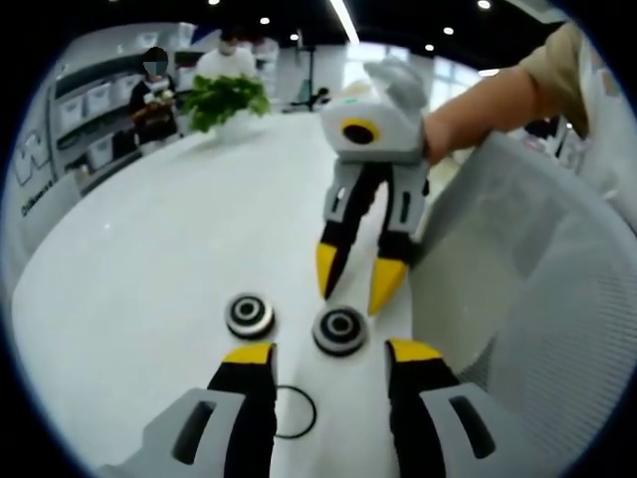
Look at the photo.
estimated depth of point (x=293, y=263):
232 millimeters.
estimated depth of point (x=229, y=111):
574 millimeters.
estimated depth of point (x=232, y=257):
233 millimeters.
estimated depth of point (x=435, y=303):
214 millimeters.
